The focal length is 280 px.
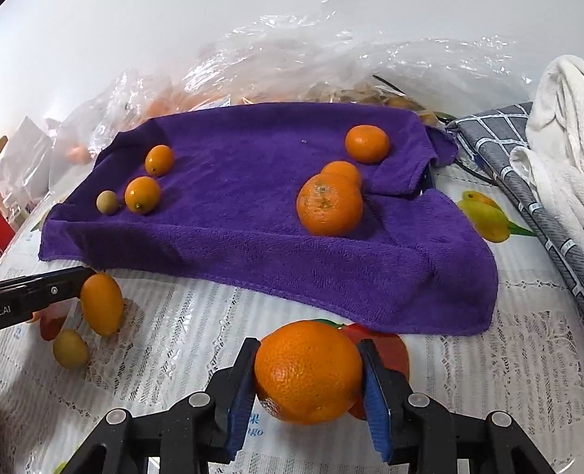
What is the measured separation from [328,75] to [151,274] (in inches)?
10.76

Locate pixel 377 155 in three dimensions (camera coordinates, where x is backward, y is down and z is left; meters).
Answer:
(-0.234, -0.072, -0.073)

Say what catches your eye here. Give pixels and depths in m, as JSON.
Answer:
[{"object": "tablecloth", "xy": [511, 376], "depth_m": 0.105}, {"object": "purple towel", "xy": [258, 236], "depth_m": 0.146}, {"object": "large orange", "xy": [307, 371], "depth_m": 0.086}]

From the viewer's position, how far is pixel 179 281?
177 millimetres

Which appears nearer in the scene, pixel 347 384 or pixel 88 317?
pixel 347 384

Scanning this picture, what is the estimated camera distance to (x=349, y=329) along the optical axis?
0.461 ft

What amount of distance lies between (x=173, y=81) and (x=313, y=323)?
451 millimetres

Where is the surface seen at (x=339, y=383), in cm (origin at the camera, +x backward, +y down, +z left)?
(-8.6, 4.9, -1.6)

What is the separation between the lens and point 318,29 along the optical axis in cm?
27.9

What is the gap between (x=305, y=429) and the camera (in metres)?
0.108

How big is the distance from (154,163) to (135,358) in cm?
19.5

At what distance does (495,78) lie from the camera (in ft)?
0.699

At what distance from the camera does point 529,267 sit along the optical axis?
0.151 m

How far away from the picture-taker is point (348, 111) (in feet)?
0.899

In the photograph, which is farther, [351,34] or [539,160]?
[351,34]

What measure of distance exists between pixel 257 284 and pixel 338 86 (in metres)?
0.243

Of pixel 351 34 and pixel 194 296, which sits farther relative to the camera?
pixel 351 34

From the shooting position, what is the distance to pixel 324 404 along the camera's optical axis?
0.273ft
